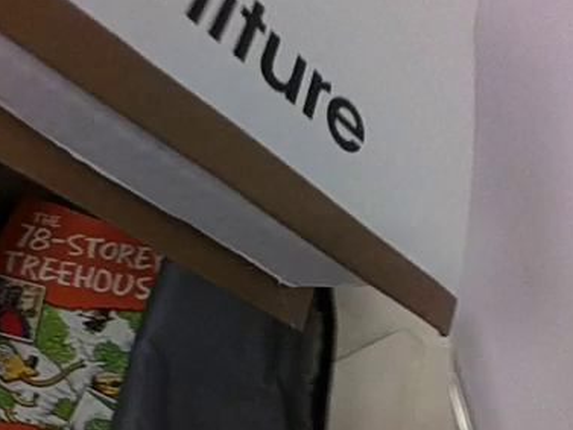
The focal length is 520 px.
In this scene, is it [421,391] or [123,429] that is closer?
[123,429]

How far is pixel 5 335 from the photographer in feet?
0.891

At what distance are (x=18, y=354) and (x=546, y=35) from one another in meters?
0.493

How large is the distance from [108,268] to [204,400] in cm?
12.2

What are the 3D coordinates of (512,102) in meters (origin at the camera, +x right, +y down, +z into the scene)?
(0.216, -0.110, 0.464)

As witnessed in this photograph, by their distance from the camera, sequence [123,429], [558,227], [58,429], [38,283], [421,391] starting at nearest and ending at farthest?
[123,429] < [58,429] < [38,283] < [421,391] < [558,227]

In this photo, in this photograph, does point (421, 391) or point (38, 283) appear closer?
point (38, 283)

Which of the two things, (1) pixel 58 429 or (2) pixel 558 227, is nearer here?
(1) pixel 58 429

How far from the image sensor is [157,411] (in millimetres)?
229

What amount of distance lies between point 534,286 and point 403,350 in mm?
164

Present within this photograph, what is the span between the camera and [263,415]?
27.8cm

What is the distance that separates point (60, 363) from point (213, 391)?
0.099 meters

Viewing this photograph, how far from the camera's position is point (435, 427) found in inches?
13.56

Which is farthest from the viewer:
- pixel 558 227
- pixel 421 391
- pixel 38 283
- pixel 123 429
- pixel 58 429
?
pixel 558 227

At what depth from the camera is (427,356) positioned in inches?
14.90

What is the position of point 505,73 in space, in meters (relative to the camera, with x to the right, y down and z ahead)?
(0.212, -0.140, 0.469)

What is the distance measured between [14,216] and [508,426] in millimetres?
473

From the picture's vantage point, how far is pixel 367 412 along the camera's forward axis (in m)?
0.334

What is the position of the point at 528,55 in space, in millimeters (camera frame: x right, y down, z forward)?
(227, -153, 446)

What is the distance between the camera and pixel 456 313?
519 millimetres

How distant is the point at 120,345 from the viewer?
0.303 metres

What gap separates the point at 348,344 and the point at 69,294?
0.627 feet

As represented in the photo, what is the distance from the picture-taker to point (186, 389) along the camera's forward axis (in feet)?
0.809
